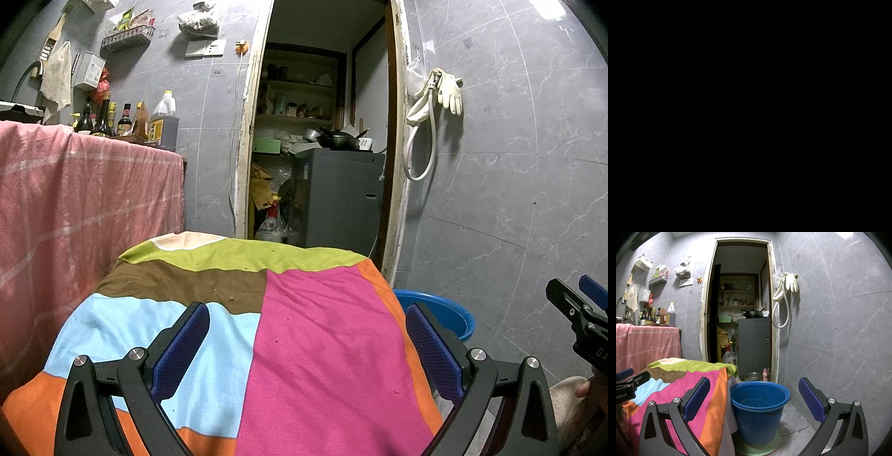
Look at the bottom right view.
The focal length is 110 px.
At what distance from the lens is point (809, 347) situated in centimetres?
68.5

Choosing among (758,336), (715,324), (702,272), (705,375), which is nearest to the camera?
(705,375)

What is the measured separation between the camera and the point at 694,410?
0.071 meters

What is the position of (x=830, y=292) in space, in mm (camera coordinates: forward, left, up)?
(428, -441, 310)

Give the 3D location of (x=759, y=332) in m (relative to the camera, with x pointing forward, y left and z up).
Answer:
(1.375, -0.090, 0.180)

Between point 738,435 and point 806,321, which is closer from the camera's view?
point 738,435

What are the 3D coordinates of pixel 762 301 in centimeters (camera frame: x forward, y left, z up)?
(202.2, -19.0, 93.2)

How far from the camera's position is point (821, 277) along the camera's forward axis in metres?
0.451

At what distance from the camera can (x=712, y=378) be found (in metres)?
0.349

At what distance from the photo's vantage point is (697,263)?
773mm

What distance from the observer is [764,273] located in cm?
172.8

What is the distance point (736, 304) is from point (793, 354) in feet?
5.666

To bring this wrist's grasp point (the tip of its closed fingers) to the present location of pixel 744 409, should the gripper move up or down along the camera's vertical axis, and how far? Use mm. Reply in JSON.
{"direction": "down", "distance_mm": 174}

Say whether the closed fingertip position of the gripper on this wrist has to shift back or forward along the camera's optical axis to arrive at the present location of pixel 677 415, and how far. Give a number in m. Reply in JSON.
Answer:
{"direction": "back", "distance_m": 0.082}

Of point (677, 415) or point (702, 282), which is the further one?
point (702, 282)

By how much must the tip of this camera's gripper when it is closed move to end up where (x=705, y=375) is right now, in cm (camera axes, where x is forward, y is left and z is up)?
(25.0, 19.0, -7.8)

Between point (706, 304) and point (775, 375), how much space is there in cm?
101.5

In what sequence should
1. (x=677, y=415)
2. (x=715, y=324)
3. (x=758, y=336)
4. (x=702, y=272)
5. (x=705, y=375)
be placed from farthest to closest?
(x=715, y=324)
(x=758, y=336)
(x=702, y=272)
(x=705, y=375)
(x=677, y=415)

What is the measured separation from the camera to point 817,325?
585 mm

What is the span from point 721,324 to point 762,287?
1146 mm

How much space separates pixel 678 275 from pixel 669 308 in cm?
39.1

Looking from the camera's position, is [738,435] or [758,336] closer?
[738,435]

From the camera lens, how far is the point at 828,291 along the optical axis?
43.2 cm

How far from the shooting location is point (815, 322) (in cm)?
60.5

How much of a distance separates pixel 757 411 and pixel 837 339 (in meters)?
0.512

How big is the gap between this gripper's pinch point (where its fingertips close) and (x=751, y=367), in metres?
1.294

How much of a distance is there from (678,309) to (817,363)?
1277 mm
